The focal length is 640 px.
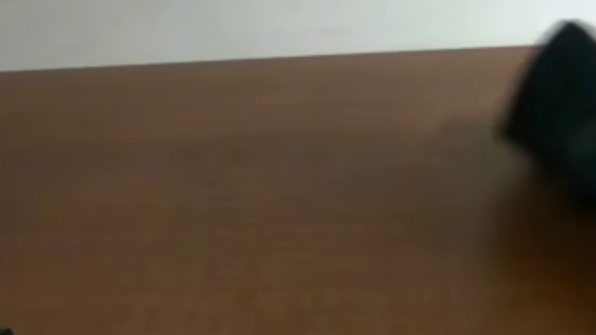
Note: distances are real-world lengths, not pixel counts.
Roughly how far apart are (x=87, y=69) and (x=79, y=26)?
0.143 ft

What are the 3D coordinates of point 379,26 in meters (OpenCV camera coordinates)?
(0.079, -0.136, 0.605)

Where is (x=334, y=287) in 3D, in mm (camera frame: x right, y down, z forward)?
(21, 66, 356)

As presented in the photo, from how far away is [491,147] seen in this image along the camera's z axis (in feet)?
1.50

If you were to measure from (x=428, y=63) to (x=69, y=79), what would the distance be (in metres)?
0.35

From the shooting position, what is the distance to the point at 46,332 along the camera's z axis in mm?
350

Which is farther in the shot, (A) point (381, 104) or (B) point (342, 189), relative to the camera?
(A) point (381, 104)

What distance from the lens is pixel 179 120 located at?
54.1cm

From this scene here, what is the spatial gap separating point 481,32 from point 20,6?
44.9 cm

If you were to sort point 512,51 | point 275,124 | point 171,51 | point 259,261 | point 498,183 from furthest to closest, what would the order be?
point 171,51 > point 512,51 > point 275,124 > point 498,183 > point 259,261

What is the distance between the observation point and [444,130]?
486mm

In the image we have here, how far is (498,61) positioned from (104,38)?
384 mm

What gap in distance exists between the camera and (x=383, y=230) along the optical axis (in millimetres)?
392

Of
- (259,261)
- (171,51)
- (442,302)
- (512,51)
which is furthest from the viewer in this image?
(171,51)

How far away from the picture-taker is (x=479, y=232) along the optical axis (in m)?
0.38

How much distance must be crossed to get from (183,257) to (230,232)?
34 millimetres

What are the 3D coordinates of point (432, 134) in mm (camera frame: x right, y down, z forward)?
(103, -26, 482)

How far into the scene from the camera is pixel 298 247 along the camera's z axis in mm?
387

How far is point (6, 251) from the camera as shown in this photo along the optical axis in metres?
0.41

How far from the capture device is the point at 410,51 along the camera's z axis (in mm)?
615

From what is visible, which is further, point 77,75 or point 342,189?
point 77,75

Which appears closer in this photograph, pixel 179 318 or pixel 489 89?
pixel 179 318

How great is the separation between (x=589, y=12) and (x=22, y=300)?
0.53m
